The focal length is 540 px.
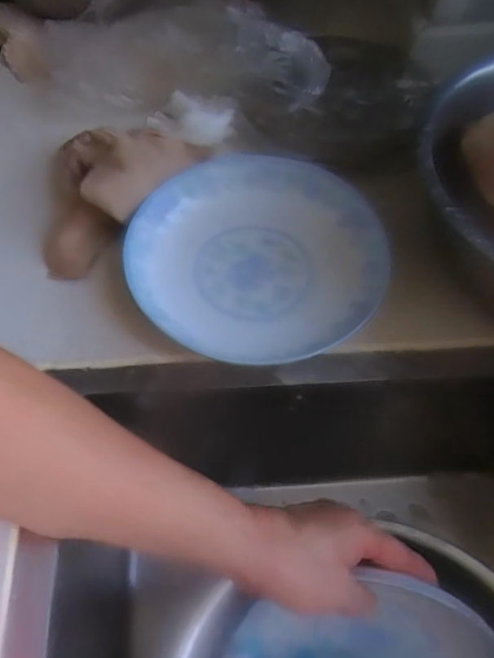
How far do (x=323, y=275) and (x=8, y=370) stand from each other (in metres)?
0.216

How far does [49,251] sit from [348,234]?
222 mm

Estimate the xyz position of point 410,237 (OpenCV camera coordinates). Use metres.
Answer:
(0.120, -0.068, 0.400)

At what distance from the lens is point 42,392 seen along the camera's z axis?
0.280 m

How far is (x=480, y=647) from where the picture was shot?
0.369m

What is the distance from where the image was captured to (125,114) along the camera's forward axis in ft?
1.534

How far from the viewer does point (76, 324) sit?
37.8cm

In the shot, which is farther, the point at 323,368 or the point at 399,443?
the point at 399,443

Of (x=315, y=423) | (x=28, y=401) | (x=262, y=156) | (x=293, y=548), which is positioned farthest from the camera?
(x=315, y=423)

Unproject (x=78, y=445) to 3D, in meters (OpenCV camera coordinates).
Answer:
(-0.087, 0.060, 0.280)

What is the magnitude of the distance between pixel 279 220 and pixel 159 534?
0.768 ft

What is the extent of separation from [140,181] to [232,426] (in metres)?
0.211

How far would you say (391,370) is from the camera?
0.362 m

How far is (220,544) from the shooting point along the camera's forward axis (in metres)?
0.303

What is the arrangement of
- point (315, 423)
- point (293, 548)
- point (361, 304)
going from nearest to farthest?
point (293, 548) < point (361, 304) < point (315, 423)

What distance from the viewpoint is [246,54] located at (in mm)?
418

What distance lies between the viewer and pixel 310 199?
16.04 inches

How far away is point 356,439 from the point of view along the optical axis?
1.519 feet

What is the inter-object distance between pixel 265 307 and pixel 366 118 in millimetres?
205

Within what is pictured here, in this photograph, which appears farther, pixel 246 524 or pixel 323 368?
pixel 323 368

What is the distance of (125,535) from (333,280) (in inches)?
8.26

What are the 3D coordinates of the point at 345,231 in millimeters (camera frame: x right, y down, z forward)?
(72, -71, 394)

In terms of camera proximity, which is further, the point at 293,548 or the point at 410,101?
the point at 410,101
